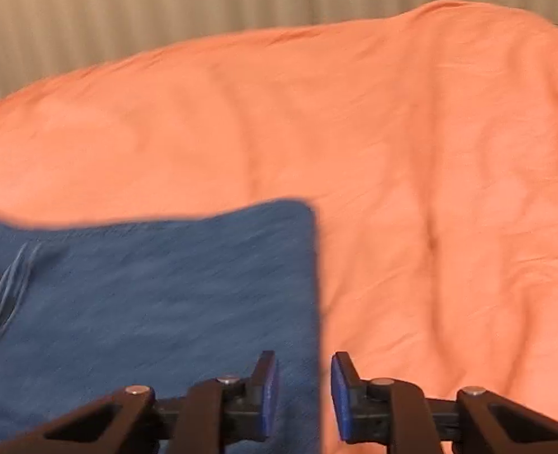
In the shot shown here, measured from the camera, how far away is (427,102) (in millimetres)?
445

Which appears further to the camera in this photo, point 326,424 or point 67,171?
point 67,171

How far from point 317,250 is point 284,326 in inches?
2.80

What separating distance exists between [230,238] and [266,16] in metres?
1.253

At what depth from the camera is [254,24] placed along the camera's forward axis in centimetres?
134.0

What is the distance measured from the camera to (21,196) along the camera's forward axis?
431 millimetres

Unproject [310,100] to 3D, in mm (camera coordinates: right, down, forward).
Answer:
(36, -154, 497)

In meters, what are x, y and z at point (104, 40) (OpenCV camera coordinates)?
(-0.644, -0.690, 1.342)

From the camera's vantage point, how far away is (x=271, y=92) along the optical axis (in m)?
0.530

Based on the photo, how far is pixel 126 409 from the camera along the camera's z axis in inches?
3.00

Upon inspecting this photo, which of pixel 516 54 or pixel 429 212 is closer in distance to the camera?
pixel 429 212

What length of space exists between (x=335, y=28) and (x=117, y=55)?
3.230 ft

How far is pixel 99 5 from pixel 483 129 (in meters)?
1.412

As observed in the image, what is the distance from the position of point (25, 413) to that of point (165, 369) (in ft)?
0.317

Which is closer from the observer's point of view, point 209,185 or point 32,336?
point 32,336

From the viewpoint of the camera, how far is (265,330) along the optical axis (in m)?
0.239

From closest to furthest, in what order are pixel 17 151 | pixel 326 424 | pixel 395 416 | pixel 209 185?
pixel 395 416 < pixel 326 424 < pixel 209 185 < pixel 17 151

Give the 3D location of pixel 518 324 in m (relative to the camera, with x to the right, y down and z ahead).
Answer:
(0.143, 0.056, 0.218)

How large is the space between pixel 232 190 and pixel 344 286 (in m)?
0.144

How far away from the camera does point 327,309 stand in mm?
257

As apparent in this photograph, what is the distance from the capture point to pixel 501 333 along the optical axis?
21.6cm

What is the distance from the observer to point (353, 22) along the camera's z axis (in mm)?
746

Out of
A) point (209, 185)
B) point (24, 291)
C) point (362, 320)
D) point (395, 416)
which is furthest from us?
point (209, 185)
